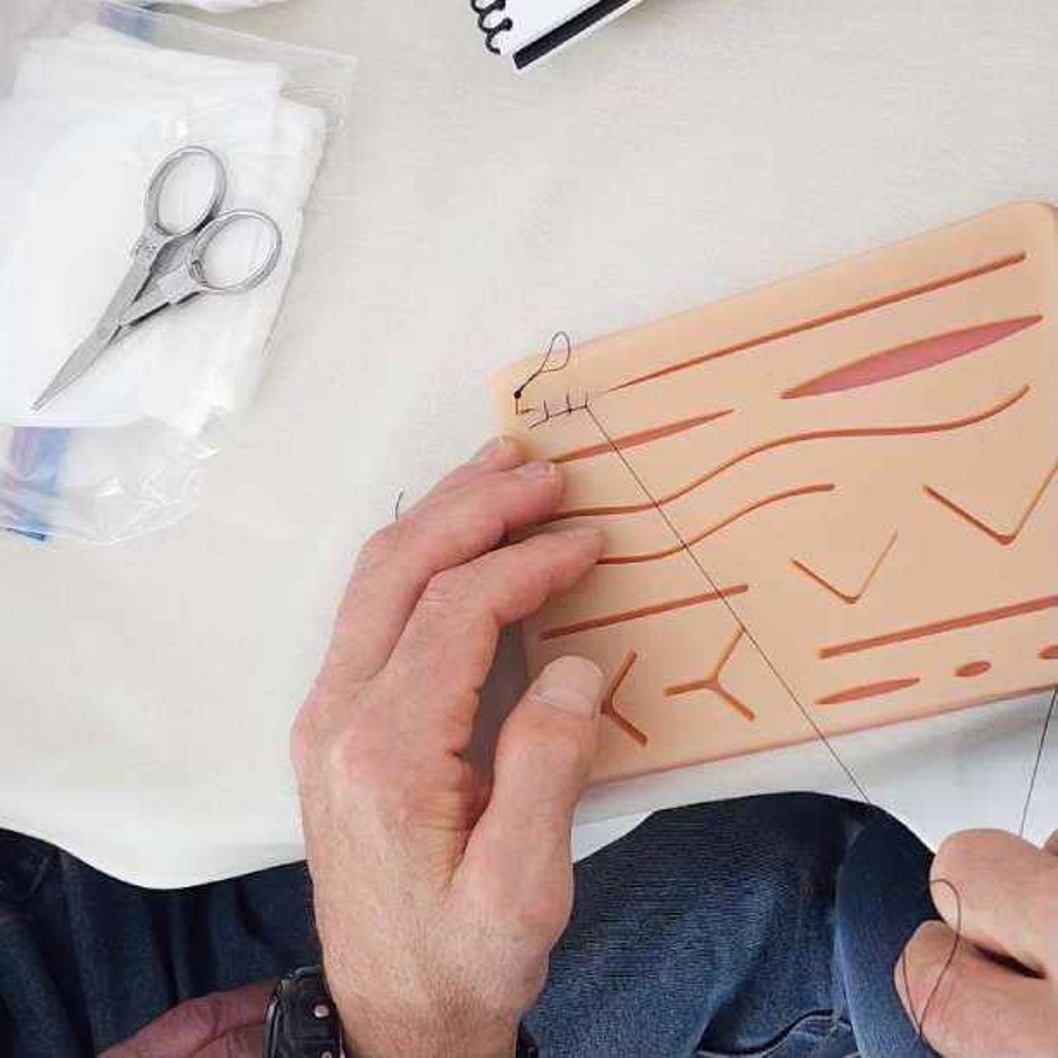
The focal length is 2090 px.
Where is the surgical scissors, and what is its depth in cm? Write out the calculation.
Pixel: (168, 264)
Opposite edges: (37, 409), (226, 171)
Size in the image = √((226 - 37)² + (409 - 171)²) = 304 px
True size ≈ 9.5 cm
Depth = focal length · true size / size in the image = 2090 · 9.5 / 304 = 65.3 cm
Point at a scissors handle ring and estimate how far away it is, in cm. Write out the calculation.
Pixel: (214, 232)
Opposite edges: (192, 273), (278, 230)
Size in the image = √((278 - 192)² + (273 - 230)²) = 96 px
True size ≈ 3.0 cm
Depth = focal length · true size / size in the image = 2090 · 3.0 / 96 = 65.3 cm
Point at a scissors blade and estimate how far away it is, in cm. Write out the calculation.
Pixel: (99, 333)
Opposite edges: (38, 409), (151, 263)
Size in the image = √((151 - 38)² + (409 - 263)²) = 185 px
True size ≈ 5.8 cm
Depth = focal length · true size / size in the image = 2090 · 5.8 / 185 = 65.5 cm
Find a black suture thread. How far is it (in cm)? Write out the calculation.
Pixel: (730, 608)
Opposite edges: (589, 408), (872, 805)
Size in the image = √((872 - 589)² + (805 - 408)²) = 488 px
True size ≈ 14.0 cm
Depth = focal length · true size / size in the image = 2090 · 14.0 / 488 = 60.0 cm
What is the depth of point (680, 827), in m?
0.740
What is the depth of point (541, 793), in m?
0.583
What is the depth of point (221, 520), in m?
0.658
